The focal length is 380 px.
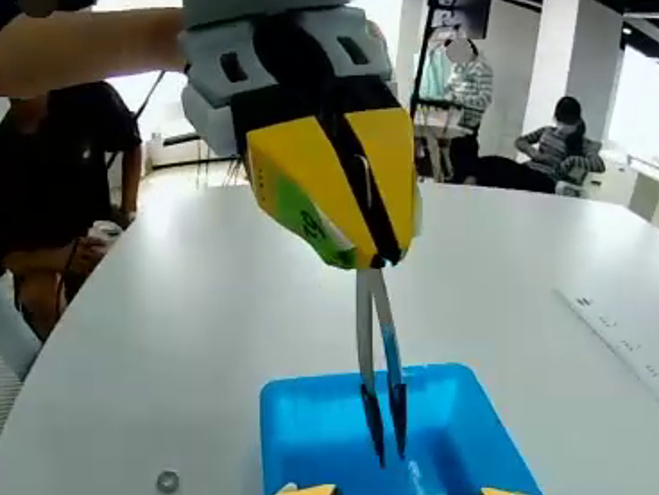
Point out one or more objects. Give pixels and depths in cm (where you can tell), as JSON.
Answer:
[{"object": "tweezers", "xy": [368, 352]}, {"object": "container", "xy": [453, 420], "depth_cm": 20.6}]

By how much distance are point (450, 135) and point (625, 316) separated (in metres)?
2.066

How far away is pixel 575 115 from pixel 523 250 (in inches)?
80.58

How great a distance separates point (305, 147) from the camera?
103 millimetres

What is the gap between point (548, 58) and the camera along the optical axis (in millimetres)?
3293

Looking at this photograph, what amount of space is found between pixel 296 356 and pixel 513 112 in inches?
171.92

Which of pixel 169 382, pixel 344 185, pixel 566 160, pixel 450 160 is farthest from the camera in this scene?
pixel 450 160

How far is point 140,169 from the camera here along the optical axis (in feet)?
3.537

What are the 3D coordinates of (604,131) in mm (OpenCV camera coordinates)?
(2972, -1504, 3361)

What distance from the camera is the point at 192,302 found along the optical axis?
1.213ft

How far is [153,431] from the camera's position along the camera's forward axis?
221mm

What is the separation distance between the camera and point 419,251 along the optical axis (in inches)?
18.67

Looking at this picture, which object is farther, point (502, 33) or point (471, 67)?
point (502, 33)

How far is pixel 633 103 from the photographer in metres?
3.374

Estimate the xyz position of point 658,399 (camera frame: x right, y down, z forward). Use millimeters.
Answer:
(286, 123, 220)

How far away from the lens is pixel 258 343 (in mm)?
310

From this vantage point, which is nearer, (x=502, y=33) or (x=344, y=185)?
(x=344, y=185)

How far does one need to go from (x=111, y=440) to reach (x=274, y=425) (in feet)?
0.457
